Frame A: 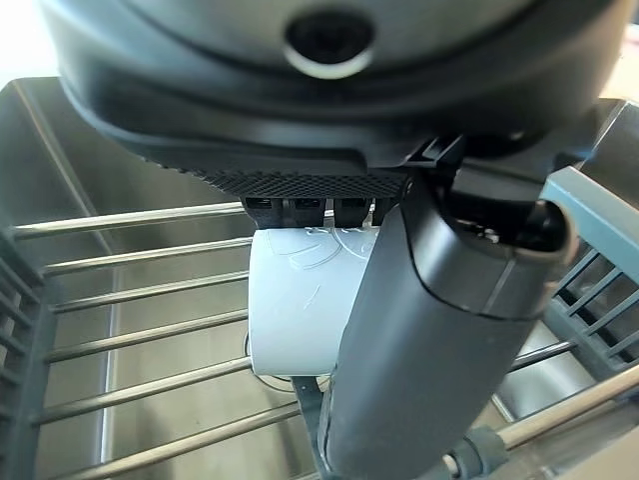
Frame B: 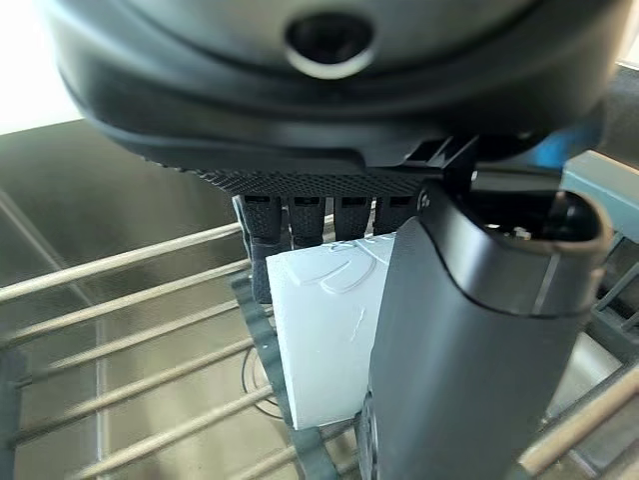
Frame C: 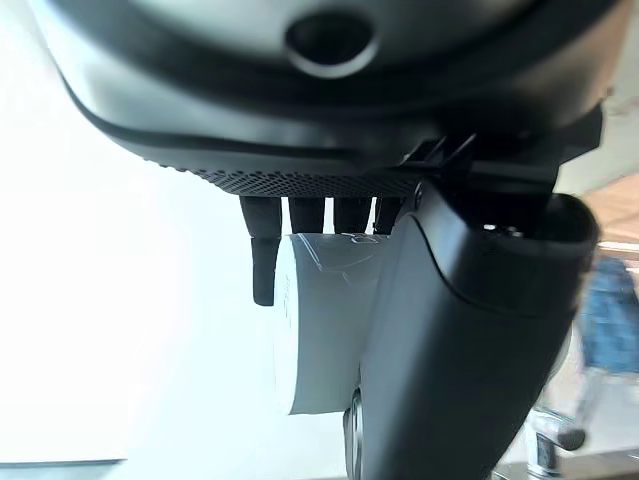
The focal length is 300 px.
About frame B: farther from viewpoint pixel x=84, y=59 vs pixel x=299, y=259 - Pixel x=299, y=259.
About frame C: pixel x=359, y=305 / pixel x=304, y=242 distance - 2.9 cm.
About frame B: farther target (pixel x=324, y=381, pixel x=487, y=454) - Pixel x=324, y=381.
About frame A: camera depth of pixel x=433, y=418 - 8.6 cm.
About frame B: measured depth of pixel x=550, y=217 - 6.6 cm.
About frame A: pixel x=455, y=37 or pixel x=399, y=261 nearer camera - Pixel x=455, y=37.
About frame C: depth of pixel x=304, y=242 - 10.5 cm.
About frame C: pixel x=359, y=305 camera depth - 9.3 cm.
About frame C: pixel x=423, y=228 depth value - 6.5 cm.
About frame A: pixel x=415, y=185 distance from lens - 7.3 cm.
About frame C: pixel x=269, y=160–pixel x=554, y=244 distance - 5.7 cm.
